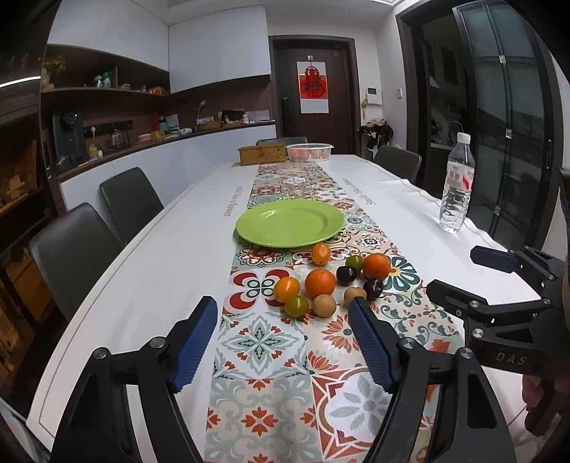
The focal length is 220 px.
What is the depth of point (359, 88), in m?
1.921
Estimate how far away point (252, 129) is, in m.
1.896
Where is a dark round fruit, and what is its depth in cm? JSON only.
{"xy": [347, 274], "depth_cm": 28.5}
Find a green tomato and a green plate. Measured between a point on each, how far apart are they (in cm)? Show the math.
Green tomato: pixel (295, 304), depth ≈ 24.4 cm
Green plate: pixel (285, 222), depth ≈ 46.6 cm
Gap in the image plane ≈ 11.3 cm
Depth gap = 46.6 − 24.4 = 22.2 cm
Distance = √(gap in the image plane² + depth gap²) = √(11.3² + 22.2²) = 24.9 cm
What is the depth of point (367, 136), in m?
2.113
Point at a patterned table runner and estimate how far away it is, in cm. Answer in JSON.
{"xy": [294, 393], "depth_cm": 17.0}
